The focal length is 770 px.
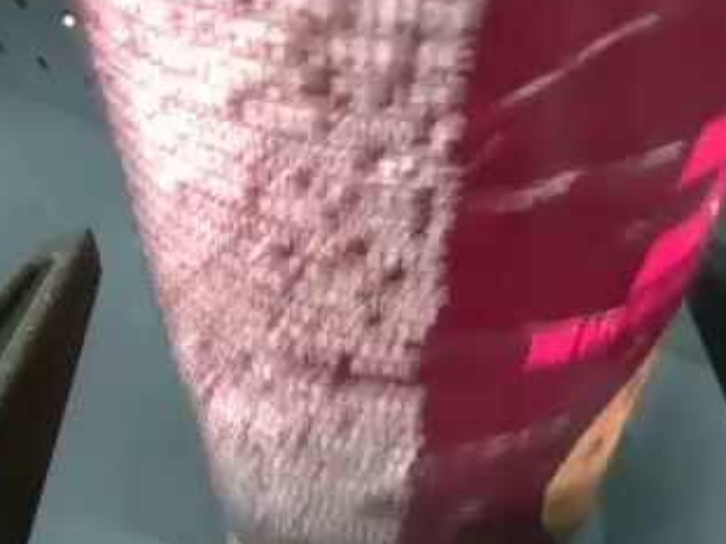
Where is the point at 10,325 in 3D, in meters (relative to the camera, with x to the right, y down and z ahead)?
(-0.046, 0.007, 0.097)

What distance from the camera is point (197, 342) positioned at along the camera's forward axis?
80 millimetres

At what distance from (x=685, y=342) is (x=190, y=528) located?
0.14 metres

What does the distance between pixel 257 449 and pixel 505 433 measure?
0.03m

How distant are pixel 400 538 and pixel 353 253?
43mm

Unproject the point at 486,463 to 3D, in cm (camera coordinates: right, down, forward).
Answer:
(1.3, 2.0, 7.8)

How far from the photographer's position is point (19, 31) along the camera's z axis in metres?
0.28

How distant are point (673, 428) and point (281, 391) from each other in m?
0.14

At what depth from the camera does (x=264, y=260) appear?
6.3 centimetres

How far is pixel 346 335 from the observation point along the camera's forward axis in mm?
66

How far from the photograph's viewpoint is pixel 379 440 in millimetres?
75

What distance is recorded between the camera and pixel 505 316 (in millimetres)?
63

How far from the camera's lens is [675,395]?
19.5cm

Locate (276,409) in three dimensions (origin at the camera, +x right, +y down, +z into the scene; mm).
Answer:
(-9, 14, 77)

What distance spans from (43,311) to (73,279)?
0.038ft

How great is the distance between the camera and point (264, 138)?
0.180 ft

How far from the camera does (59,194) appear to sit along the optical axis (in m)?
0.25

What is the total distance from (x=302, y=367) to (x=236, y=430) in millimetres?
19
